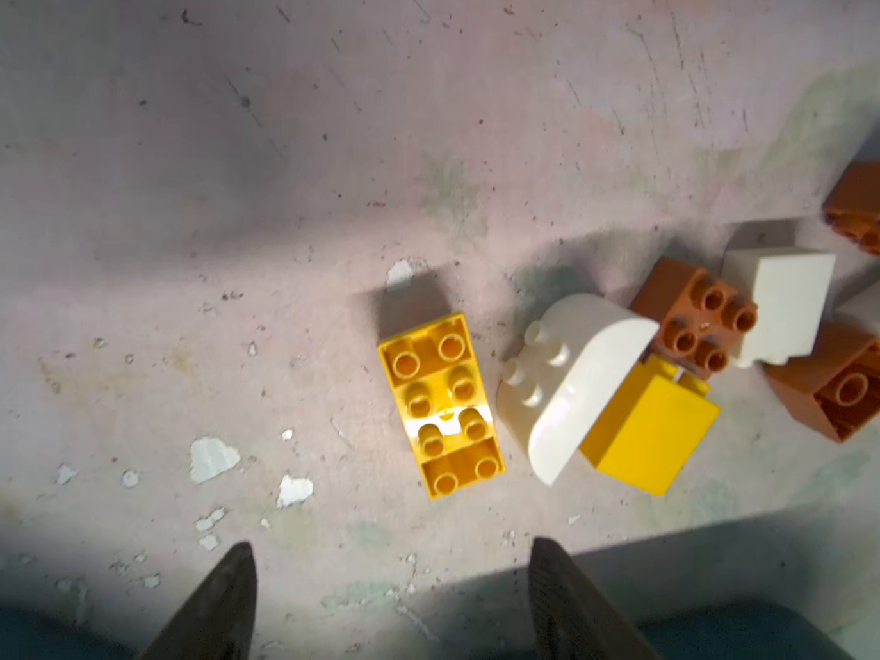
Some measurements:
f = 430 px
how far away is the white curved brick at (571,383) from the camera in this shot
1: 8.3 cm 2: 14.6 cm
2
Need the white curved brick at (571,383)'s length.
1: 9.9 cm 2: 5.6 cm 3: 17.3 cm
2
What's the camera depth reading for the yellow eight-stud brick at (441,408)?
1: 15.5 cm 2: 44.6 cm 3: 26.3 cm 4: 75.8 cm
1
